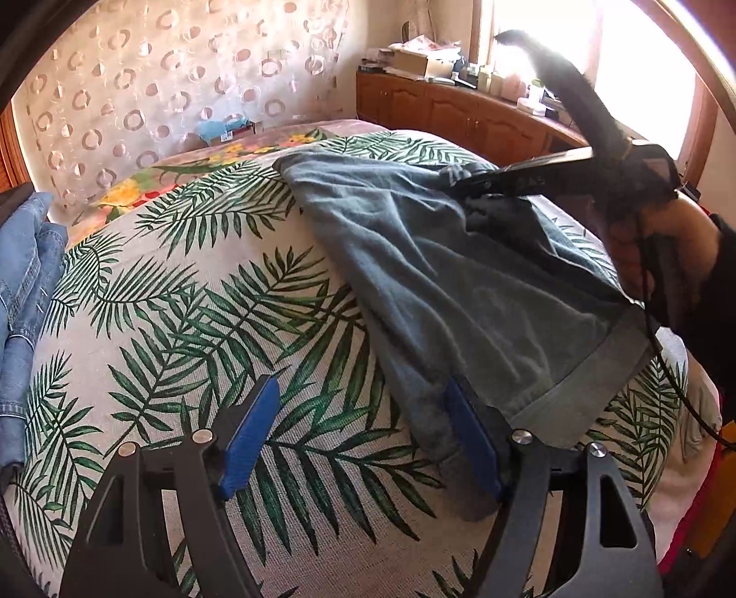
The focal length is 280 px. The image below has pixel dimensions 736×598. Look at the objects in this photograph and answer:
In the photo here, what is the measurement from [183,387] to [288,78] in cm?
204.4

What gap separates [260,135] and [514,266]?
1345 millimetres

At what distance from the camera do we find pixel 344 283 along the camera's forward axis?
0.167 metres

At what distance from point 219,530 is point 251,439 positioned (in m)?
0.042

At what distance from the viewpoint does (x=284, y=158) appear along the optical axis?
0.812ft

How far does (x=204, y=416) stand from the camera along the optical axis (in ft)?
0.376

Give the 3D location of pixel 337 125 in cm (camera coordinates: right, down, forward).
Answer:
(-10.9, -88.1, 115.4)

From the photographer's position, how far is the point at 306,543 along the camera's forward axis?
0.083 metres

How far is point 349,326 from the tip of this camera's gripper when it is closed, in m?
0.033

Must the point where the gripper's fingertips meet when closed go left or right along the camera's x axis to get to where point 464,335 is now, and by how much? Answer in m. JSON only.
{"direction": "right", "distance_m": 0.053}

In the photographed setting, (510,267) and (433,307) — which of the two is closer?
(433,307)

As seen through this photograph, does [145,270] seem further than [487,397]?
Yes

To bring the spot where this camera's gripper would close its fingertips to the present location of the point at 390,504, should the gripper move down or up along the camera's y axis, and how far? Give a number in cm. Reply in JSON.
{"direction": "down", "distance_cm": 4.3}

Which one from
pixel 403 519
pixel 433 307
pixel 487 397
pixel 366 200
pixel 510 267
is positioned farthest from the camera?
pixel 366 200

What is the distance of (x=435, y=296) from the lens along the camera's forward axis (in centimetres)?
15.1

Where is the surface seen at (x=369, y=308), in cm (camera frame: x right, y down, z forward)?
(0.4, -0.1, 15.0)

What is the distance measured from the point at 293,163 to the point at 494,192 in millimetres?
179

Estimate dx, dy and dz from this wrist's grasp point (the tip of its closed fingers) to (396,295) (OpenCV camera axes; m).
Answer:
(0.019, -0.043, 0.020)

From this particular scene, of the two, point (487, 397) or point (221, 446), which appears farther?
point (487, 397)

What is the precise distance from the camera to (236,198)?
0.758ft

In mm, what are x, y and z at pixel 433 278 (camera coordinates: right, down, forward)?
(42, -19, 161)

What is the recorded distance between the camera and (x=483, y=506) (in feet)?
0.300

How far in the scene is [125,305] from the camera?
15.5 centimetres

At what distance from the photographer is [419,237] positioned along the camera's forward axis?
181 millimetres

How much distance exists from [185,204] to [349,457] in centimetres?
27.4

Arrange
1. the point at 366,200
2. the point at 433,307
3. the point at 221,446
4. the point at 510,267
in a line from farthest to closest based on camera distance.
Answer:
the point at 366,200, the point at 510,267, the point at 433,307, the point at 221,446

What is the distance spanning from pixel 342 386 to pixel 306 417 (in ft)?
0.074
